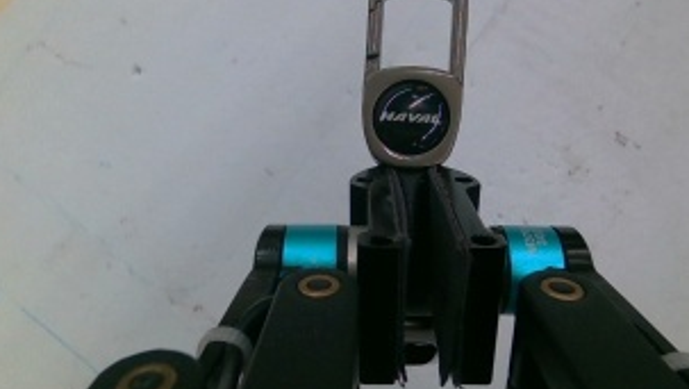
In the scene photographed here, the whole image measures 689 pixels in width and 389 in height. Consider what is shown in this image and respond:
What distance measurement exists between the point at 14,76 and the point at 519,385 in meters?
0.33

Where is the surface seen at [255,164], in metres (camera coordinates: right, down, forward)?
(-0.049, -0.017, 0.278)

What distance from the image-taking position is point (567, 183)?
0.27m

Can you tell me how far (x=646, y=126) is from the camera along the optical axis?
0.883 feet

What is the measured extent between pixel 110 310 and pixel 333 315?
0.791 ft

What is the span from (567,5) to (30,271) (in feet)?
1.12

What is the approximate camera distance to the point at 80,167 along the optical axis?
0.928 feet

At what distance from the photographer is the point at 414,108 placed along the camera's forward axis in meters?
0.12

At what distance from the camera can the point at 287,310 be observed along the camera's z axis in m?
0.07

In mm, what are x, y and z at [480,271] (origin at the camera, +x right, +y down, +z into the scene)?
(23, 13, 81)

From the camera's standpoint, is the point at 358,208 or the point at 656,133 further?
the point at 656,133

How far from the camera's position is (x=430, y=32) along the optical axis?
284 millimetres

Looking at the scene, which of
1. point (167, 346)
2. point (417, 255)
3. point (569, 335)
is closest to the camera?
point (569, 335)

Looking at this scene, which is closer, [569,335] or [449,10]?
[569,335]

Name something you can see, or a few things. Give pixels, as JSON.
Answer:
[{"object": "brushed metal key ring", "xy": [417, 71]}]

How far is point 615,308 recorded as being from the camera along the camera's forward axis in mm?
68

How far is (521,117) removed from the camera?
0.27m
